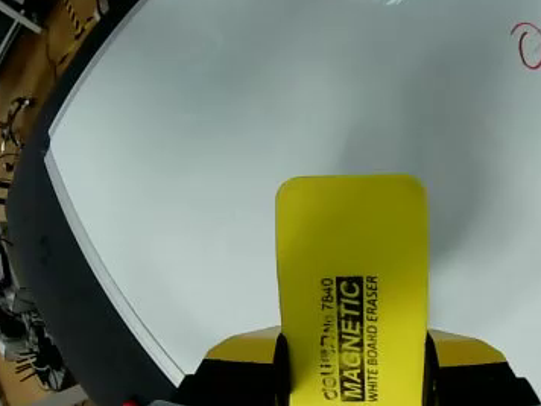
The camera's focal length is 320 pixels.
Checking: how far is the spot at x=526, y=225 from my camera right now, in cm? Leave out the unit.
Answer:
14.0
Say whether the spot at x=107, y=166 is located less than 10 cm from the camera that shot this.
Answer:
no
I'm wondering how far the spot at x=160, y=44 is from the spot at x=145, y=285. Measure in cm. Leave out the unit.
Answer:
19.6
